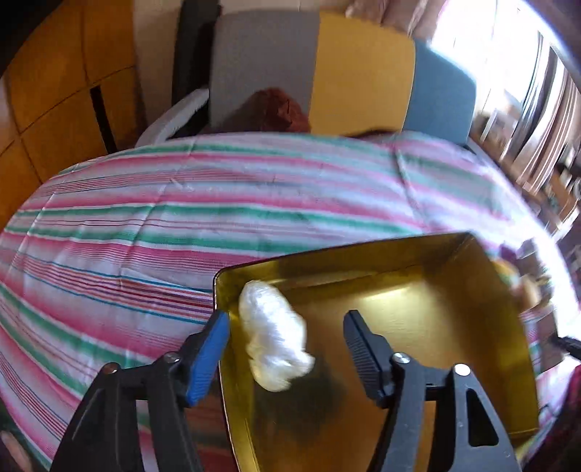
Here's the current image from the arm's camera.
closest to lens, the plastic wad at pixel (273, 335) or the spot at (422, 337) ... plastic wad at pixel (273, 335)
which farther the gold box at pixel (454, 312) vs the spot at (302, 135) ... spot at (302, 135)
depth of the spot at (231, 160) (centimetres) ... 29.9
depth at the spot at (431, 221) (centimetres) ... 26.9
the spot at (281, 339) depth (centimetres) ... 11.9
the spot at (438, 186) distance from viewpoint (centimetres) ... 32.3
